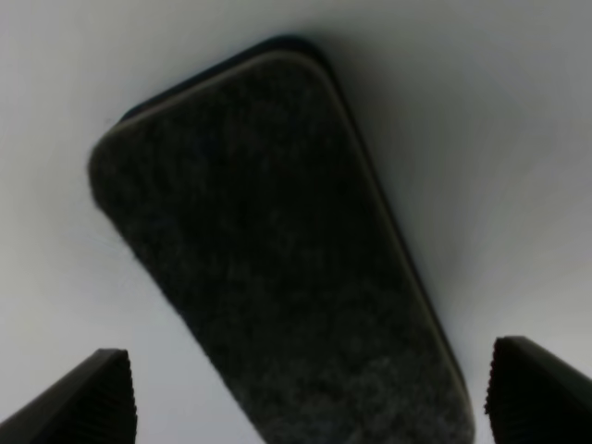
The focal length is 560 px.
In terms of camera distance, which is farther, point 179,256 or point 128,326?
point 128,326

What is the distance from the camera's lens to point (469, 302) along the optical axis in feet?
0.503

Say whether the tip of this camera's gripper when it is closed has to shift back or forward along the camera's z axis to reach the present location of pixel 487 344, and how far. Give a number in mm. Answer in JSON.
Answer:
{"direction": "forward", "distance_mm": 37}

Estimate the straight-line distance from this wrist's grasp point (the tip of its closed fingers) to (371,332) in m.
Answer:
0.016

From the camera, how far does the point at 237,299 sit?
126mm

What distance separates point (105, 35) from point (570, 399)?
0.113 metres

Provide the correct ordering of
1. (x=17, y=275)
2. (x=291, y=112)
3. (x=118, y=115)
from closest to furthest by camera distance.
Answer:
1. (x=291, y=112)
2. (x=118, y=115)
3. (x=17, y=275)

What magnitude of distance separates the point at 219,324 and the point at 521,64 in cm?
8.7

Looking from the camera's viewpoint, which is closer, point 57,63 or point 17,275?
point 57,63

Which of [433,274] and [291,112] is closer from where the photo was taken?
[291,112]

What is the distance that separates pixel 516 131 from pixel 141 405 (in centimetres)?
13.9

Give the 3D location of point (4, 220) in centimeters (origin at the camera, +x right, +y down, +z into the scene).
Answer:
(-7.8, -0.1, 14.8)

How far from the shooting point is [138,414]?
184 millimetres

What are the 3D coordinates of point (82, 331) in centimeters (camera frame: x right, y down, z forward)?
(-6.5, 3.1, 16.7)

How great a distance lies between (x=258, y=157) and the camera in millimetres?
110

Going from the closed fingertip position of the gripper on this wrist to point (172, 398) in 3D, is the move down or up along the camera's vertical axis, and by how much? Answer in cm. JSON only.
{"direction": "down", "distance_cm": 2.5}

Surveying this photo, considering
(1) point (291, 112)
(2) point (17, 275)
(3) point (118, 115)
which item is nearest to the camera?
(1) point (291, 112)

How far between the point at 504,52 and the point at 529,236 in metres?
0.048

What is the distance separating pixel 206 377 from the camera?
0.175 m

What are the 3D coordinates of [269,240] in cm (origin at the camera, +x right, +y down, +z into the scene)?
(-0.7, 0.3, 11.8)

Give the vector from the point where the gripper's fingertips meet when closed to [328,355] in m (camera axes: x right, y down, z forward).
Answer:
(0.003, 0.001, 0.010)

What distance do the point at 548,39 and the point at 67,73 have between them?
10.3 centimetres

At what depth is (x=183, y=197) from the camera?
11.3 cm

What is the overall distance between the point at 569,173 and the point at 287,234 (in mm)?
68

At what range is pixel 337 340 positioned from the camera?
13.2cm

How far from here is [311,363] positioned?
13.5 cm

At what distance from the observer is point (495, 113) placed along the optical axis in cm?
12.4
